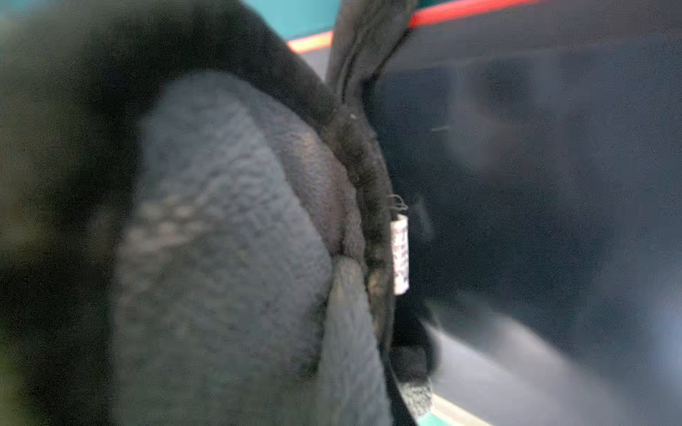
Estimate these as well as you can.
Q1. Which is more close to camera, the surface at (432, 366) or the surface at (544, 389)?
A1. Looks like the surface at (544, 389).

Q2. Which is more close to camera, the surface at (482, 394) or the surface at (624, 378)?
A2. Looks like the surface at (624, 378).

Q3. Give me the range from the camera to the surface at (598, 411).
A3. Close to 3.0 inches.

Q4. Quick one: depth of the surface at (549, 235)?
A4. The surface at (549, 235) sits about 2.6 inches away.

